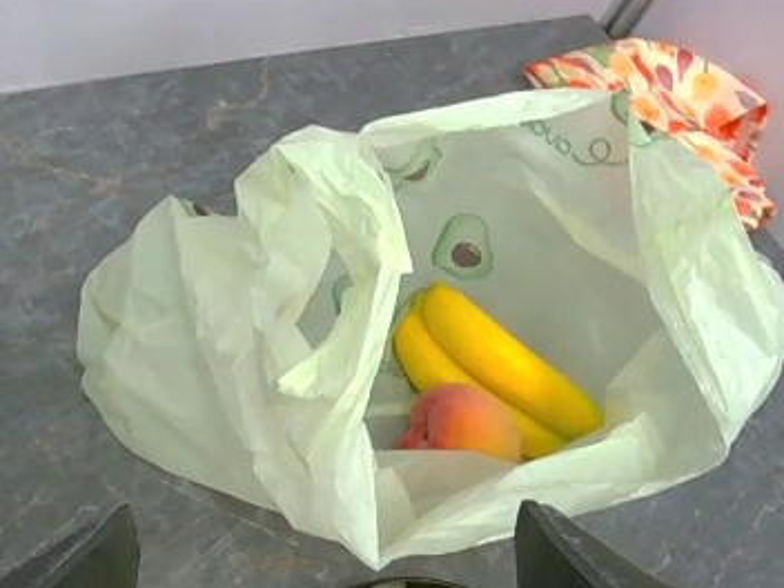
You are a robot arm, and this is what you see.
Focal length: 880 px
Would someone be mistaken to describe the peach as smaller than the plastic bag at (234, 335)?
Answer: no
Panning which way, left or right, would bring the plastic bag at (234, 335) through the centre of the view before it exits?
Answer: left
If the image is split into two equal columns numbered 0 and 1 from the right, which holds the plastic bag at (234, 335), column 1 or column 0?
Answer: column 1
